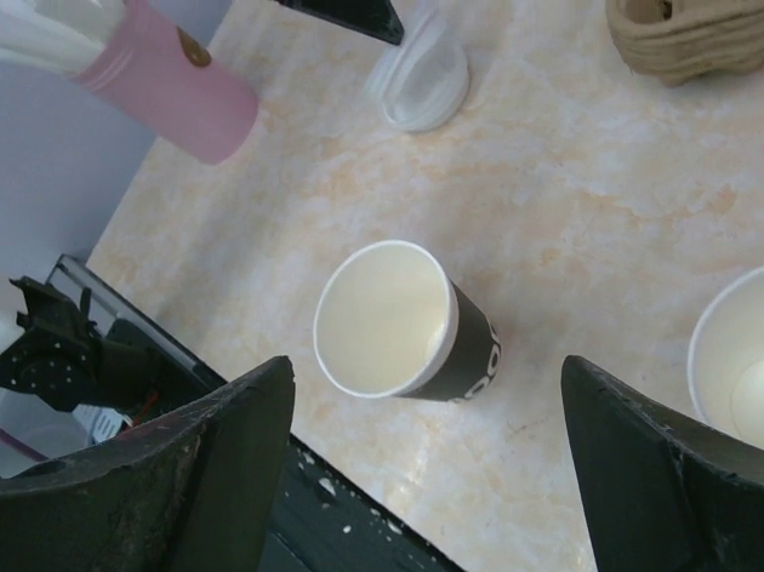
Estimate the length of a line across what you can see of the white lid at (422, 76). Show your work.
Physical span ~ 8.7 cm
Endpoints: (391, 122), (452, 35)
Span in the image = sqrt((452 - 391)**2 + (122 - 35)**2) = 106 px
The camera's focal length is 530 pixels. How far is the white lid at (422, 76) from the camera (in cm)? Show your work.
Distance from the camera = focal length * physical span / span in the image = 530 * 8.7 / 106 = 43.5 cm
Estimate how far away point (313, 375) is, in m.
0.437
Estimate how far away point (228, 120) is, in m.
0.571
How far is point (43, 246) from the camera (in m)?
0.686
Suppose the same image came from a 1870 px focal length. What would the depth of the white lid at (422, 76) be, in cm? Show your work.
Distance from the camera = focal length * physical span / span in the image = 1870 * 8.7 / 106 = 153.5 cm
